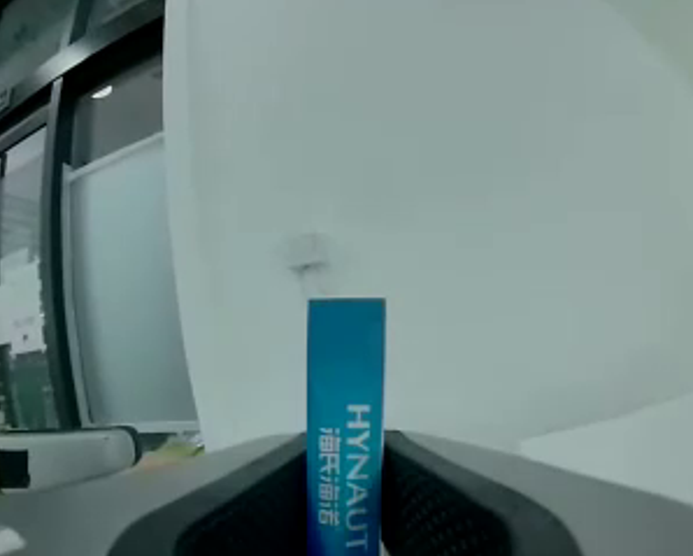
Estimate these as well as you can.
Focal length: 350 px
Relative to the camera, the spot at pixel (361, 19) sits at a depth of 87 cm.
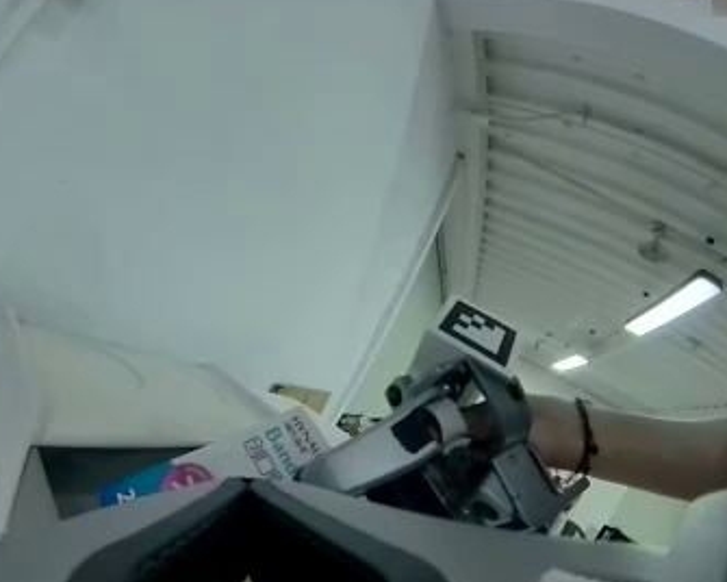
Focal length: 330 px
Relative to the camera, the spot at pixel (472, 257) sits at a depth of 383 cm.
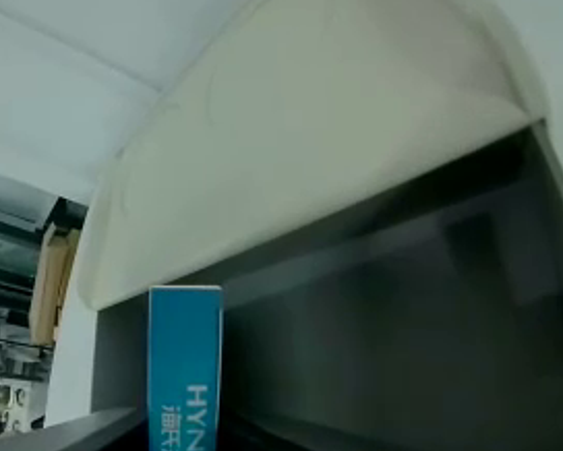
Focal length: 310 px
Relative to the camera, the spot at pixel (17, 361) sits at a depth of 214 cm.
